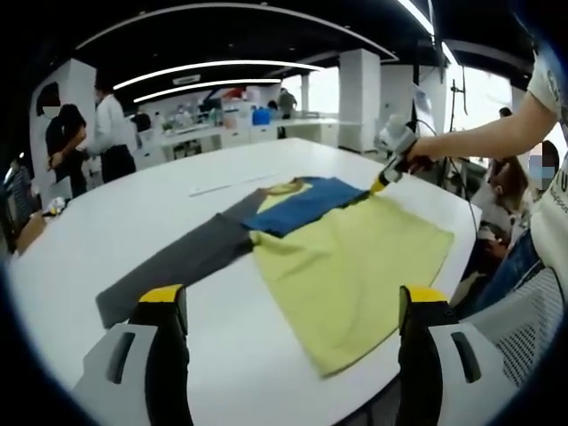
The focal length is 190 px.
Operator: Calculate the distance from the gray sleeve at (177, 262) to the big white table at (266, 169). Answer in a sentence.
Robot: The vector from the gray sleeve at (177, 262) to the big white table at (266, 169) has a length of 46.7 cm.
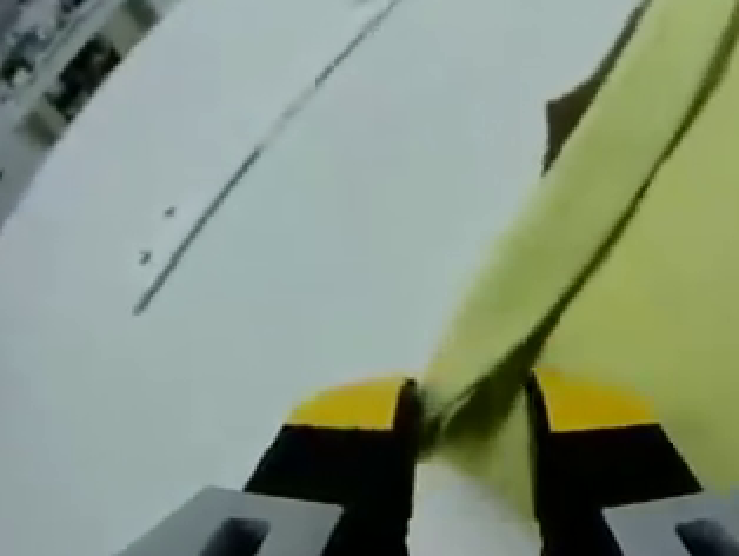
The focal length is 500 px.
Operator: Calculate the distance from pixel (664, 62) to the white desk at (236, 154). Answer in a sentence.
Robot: The vector from pixel (664, 62) to the white desk at (236, 154) has a length of 24.0 cm.
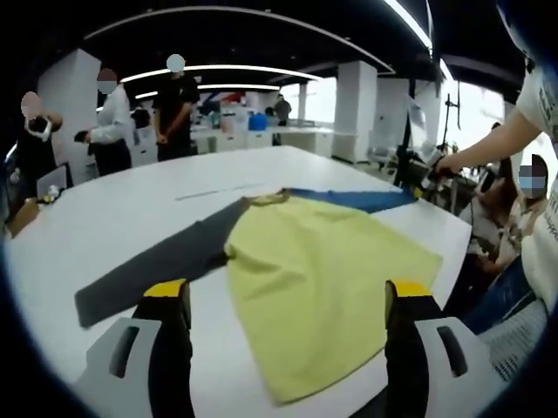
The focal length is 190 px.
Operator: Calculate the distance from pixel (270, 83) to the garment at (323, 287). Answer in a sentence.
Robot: The vector from pixel (270, 83) to the garment at (323, 287) has a length of 687.6 cm.
